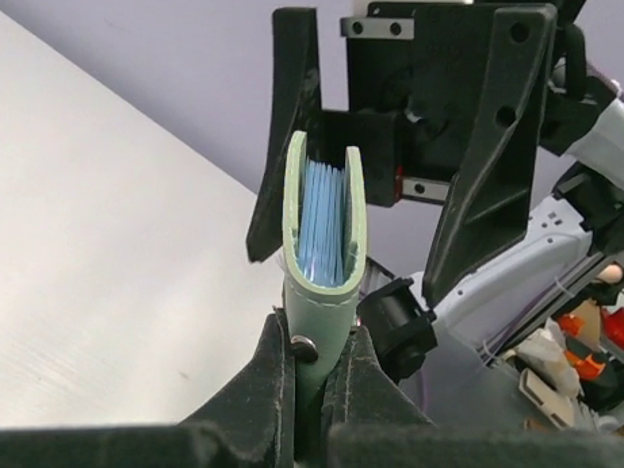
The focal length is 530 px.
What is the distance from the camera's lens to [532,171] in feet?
0.76

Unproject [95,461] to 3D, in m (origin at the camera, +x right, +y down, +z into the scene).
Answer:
(-0.013, 0.014, 0.032)

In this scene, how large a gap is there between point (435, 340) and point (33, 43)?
690mm

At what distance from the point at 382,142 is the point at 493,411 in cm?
63.7

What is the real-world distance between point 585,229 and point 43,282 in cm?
52.7

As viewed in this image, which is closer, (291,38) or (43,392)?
(291,38)

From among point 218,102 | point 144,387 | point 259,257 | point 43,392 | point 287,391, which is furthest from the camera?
point 218,102

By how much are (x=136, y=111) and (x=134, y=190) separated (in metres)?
0.20

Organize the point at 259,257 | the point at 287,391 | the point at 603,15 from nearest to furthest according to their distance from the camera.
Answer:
1. the point at 287,391
2. the point at 259,257
3. the point at 603,15

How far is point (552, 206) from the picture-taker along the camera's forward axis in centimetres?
54.6

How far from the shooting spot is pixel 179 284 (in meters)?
0.59

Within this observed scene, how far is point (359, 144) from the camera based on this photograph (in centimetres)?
27.7

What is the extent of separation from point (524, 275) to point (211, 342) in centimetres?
33.5

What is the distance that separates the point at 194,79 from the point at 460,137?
0.64 metres

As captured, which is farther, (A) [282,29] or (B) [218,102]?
(B) [218,102]

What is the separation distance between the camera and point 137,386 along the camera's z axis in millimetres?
468

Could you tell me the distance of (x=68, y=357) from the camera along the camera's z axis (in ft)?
1.48

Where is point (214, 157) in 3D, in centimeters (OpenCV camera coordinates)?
(-15.4, -12.1, 87.0)

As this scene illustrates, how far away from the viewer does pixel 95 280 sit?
1.740 feet

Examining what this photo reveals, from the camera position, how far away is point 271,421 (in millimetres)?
79

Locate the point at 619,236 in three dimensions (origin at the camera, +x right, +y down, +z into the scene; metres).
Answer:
(0.316, 0.002, 0.520)

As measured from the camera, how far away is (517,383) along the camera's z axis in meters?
0.88

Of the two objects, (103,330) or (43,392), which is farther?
(103,330)
